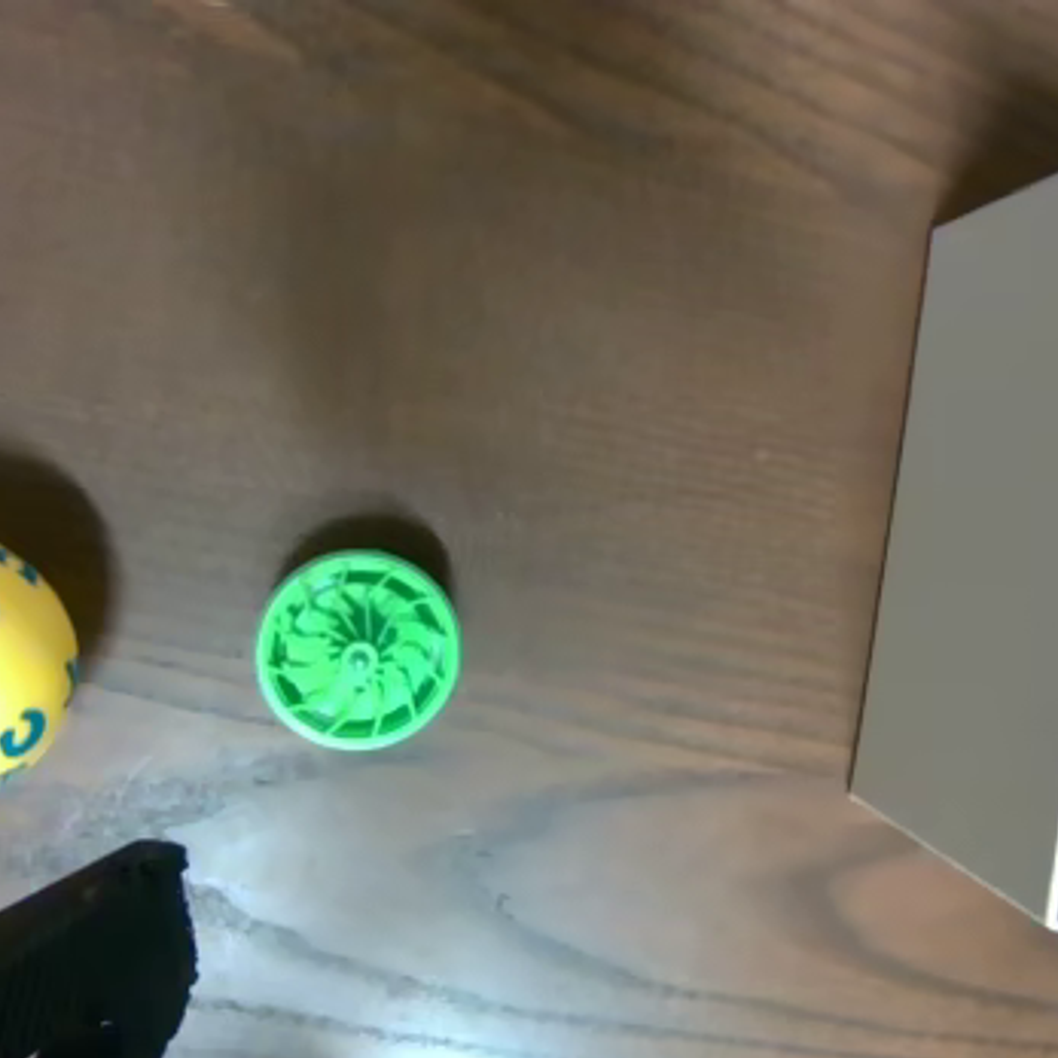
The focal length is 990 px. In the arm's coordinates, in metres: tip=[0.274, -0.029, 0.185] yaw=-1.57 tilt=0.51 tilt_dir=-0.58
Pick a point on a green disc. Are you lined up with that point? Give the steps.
Green disc: at (358, 620)
Going straight down, the gripper lands at: (452, 654)
Gap right in the picture ~ -0.024 m
Gap up in the picture ~ 0.010 m
Picture right, in the arm's axes = (cos(yaw), sin(yaw)) = (cos(-1.57), sin(-1.57)) = (0.001, -1.000)
Picture up, in the arm's axes = (-sin(yaw), cos(yaw)) = (1.000, 0.001)
Move = gap right * picture right + gap up * picture up = -0.024 * (0.001, -1.000) + 0.010 * (1.000, 0.001) = (0.010, 0.024) m
Target = tip + move = (0.274, -0.029) + (0.010, 0.024) = (0.284, -0.005) m
Distance to move = sqrt(0.010**2 + 0.024**2) = 0.026 m
Lined up (within 0.02 m)? 0.026 >= 0.02, so no
